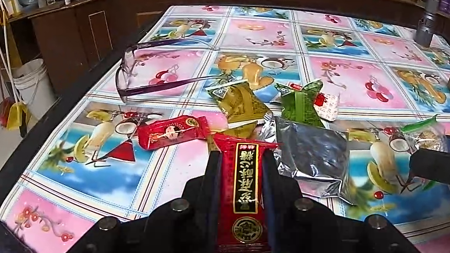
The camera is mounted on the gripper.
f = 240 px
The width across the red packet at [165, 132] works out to 24 millimetres.
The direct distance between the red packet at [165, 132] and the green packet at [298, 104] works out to 125 millimetres.
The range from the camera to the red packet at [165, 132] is 210 millimetres.
